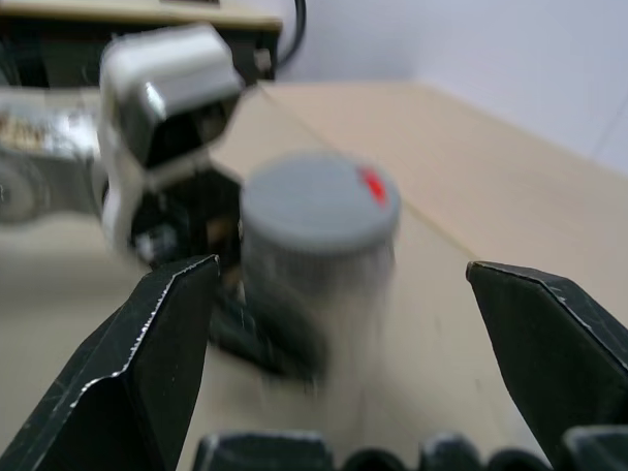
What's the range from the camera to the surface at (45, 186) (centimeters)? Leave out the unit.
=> 20.5
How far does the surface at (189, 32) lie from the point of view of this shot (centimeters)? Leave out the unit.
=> 14.6
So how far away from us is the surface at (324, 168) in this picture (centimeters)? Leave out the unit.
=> 13.5
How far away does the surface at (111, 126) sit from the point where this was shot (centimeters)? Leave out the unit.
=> 14.6
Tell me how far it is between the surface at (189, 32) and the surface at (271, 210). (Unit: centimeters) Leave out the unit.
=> 7.9
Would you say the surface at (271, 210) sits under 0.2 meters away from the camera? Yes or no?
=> yes
